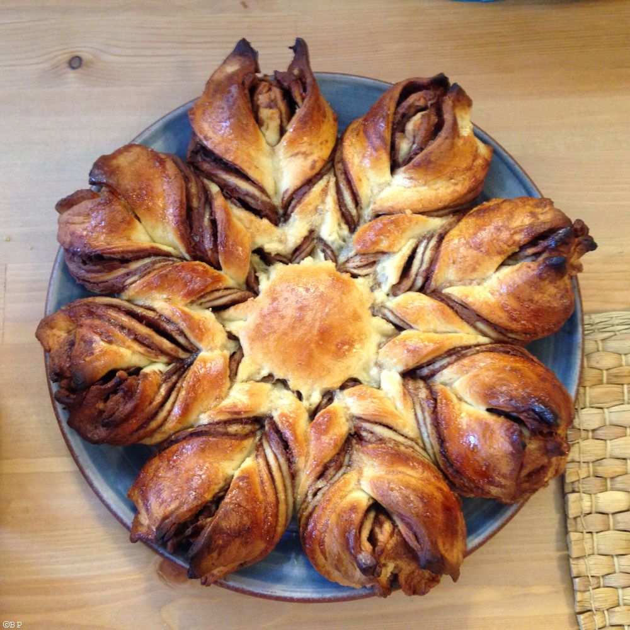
The width across the blue ceramic plate @ (x=288, y=553) works out to 30.4 cm.
The breadth of the twisted dough point @ (x=377, y=498) is about 7.8 cm.
The camera is separated from the twisted dough point @ (x=377, y=498) by 48.6 cm.
Straight-line distance, the twisted dough point @ (x=377, y=498) to the blue ceramic plate @ (x=288, y=553): 8.3 cm.
Judging from the image, the twisted dough point @ (x=377, y=498) is about 11.0 cm long.
